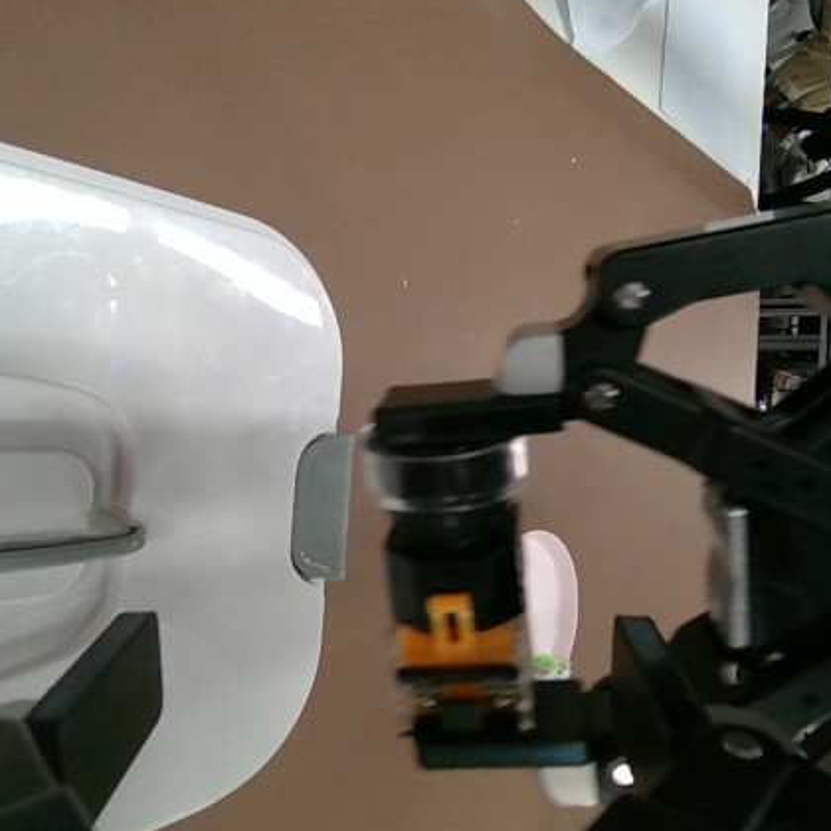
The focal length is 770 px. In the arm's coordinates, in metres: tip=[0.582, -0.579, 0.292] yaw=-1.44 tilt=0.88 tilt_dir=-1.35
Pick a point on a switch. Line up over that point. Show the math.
Switch: at (446, 568)
Going straight down, the gripper lands at: (385, 658)
Offset right in the picture ≈ 0.003 m
Offset up in the picture ≈ 0.021 m
Picture right, in the arm's axes = (cos(yaw), sin(yaw)) = (cos(-1.44), sin(-1.44)) = (0.130, -0.991)
Picture up, in the arm's axes = (-sin(yaw), cos(yaw)) = (0.991, 0.130)
Move = offset right × picture right + offset up × picture up = 0.003 × (0.130, -0.991) + 0.021 × (0.991, 0.130) = (0.021, 0.000) m
New position = tip + move = (0.582, -0.579) + (0.021, 0.000) = (0.603, -0.579) m
Distance to move = √(0.021² + 0.000²) = 0.021 m
Lined up before moving (within 0.02 m)? 0.021 ≥ 0.02, so no
